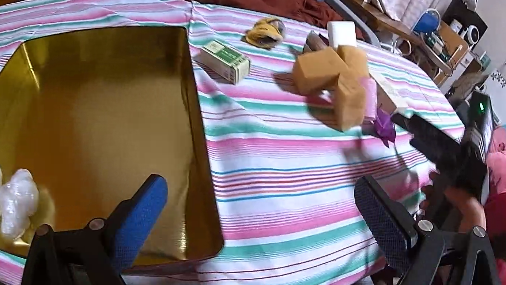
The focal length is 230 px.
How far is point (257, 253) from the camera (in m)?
0.17
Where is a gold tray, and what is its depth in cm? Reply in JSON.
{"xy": [79, 44], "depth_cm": 23.3}
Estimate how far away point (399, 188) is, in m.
0.27
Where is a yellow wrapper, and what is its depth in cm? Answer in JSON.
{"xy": [265, 32], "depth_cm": 37.7}
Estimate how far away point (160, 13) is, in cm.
38.0
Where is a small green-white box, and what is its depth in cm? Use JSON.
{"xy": [225, 63], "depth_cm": 29.0}
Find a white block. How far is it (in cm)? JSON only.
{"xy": [341, 33], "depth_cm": 36.9}
